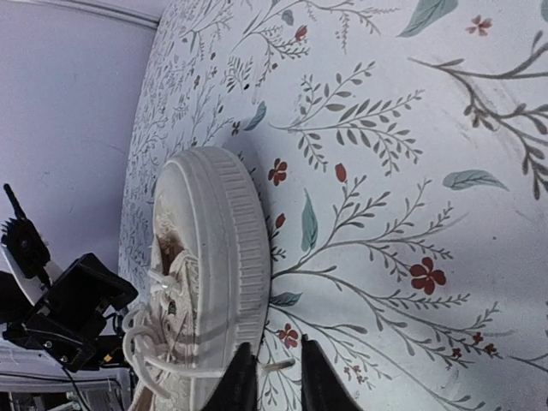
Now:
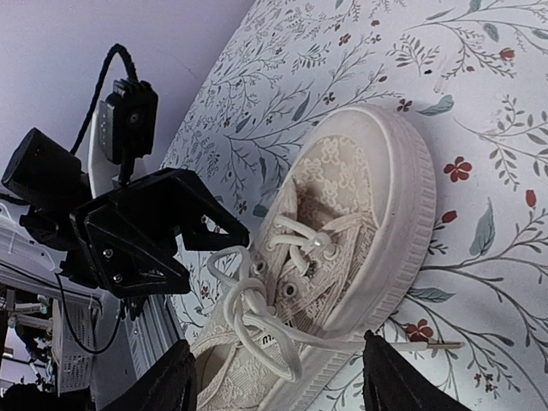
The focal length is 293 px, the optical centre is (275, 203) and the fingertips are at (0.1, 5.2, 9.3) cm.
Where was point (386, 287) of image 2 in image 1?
[232, 305]
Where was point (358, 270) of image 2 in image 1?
[197, 298]
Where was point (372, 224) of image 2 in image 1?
[193, 258]
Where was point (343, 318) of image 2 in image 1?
[208, 341]
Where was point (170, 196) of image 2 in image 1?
[87, 278]
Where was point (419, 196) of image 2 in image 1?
[230, 218]
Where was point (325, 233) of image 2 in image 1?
[170, 275]
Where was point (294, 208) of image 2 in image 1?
[158, 260]
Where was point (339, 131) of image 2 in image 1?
[163, 186]
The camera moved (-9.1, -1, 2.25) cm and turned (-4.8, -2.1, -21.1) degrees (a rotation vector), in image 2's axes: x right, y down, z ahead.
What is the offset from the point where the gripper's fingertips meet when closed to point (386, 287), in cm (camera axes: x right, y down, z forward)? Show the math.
Match in image 1: (232, 305)
Lens distortion: too large to triangulate
Depth ~ 13.8 cm
Right of the camera ~ 5.7 cm
Down from the camera ~ 4.3 cm
Offset = (right, down, depth) - fingertips = (5.7, 4.3, 13.8) - (0.1, 5.2, 9.3) = (5.6, -0.9, 4.5) cm
If I closed now, would that point be between the fingertips? no
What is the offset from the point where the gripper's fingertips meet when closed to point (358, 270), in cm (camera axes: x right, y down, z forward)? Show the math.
Match in image 1: (197, 298)
Lens distortion: small
Corrected for the turn = (197, 298) rotated by (4.8, 2.1, 21.1) degrees = (186, 240)
Shift in x = 186 - 358 = -172 px
Pixels from centre = 186 - 275 = -89 px
Depth = (focal length * move right - pixels from centre * move ahead) / shift = (293 * (-9.1) - (-89) * 2.25) / (-172) = (-2666.3 - (-200.25)) / (-172) = -2466.05 / (-172) = 14.3 cm
Right of the camera ~ 4.3 cm
Down from the camera ~ 3.4 cm
Offset = (right, down, depth) - fingertips = (4.3, 3.4, 14.3) - (0.1, 5.2, 9.3) = (4.2, -1.8, 5.0) cm
If I closed now, would that point be between the fingertips? no
